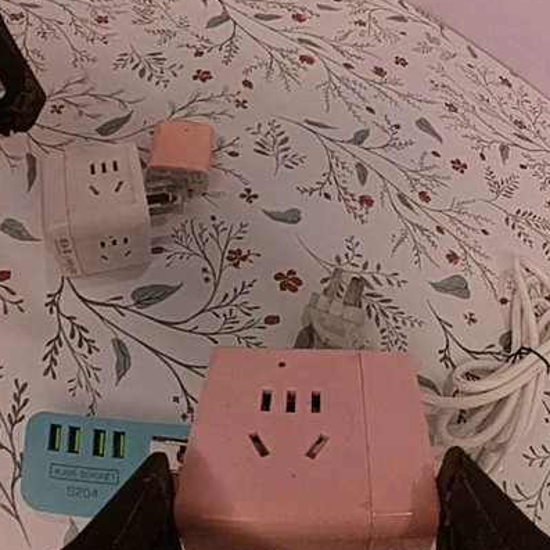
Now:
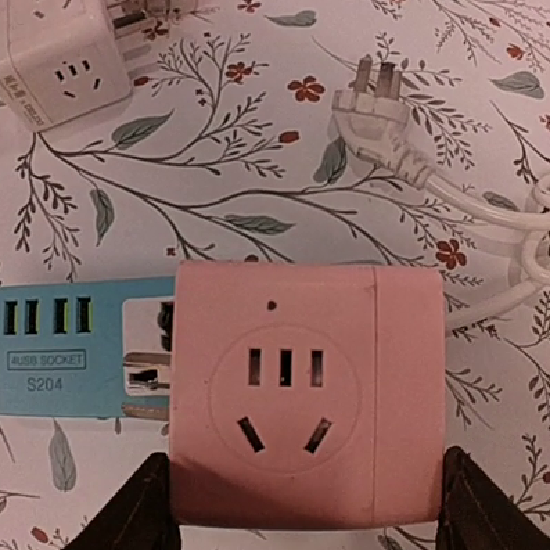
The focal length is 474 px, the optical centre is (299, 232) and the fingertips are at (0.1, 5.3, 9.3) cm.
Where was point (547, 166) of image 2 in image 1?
[464, 355]
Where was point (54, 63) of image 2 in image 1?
[103, 235]
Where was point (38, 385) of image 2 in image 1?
[76, 492]
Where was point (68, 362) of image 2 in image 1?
[104, 478]
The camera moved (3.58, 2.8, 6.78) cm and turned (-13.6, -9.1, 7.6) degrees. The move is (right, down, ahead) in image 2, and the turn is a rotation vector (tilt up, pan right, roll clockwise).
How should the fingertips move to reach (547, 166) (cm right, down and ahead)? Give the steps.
In image 1: (464, 355)
Lens distortion: too large to triangulate
Depth: about 22.0 cm
Right of the camera: about 12.8 cm
Down from the camera: about -3.4 cm
Offset = (right, down, depth) - fingertips = (12.8, -3.4, 22.0) - (0.1, 5.3, 9.3) = (12.7, -8.7, 12.7) cm
Between the fingers? no
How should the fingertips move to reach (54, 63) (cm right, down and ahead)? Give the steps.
In image 1: (103, 235)
Lens distortion: too large to triangulate
Depth: about 17.2 cm
Right of the camera: about -10.3 cm
Down from the camera: about -7.1 cm
Offset = (right, down, depth) - fingertips = (-10.3, -7.1, 17.2) - (0.1, 5.3, 9.3) = (-10.4, -12.4, 7.9) cm
Between the fingers? no
